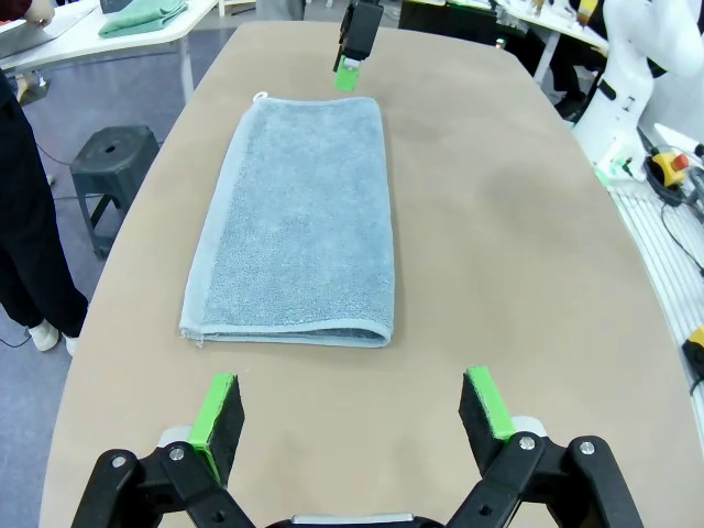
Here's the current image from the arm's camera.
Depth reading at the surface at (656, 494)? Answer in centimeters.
approx. 23.9 centimeters

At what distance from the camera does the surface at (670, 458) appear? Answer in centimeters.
approx. 25.9 centimeters

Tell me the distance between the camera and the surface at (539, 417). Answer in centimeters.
approx. 28.4 centimeters

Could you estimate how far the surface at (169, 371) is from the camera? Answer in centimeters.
approx. 27.9 centimeters

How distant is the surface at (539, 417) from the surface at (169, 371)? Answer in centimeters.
approx. 29.5 centimeters

